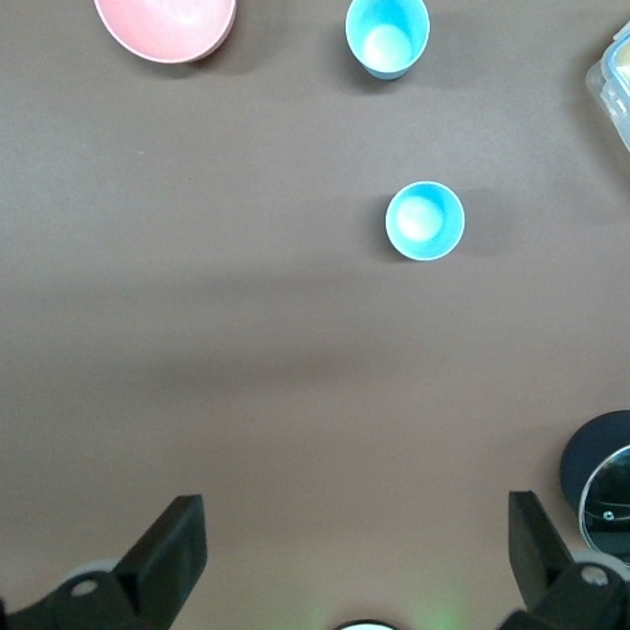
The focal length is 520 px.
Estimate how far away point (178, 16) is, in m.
0.531
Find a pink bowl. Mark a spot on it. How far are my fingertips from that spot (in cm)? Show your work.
Where the fingertips would meet: pixel (359, 499), depth ≈ 16.4 cm
Pink bowl: pixel (166, 20), depth ≈ 53.1 cm
Forward = object depth - fingertip depth = 53.1 - 16.4 = 36.7 cm
Right of the fingertips ≈ -22.5 cm
Down from the fingertips ≈ -36.2 cm
Distance = √(forward² + right² + down²) = √(36.7² + (-22.5)² + (-36.2)²) = 56.2 cm
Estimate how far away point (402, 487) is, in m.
0.653
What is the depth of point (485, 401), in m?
0.628
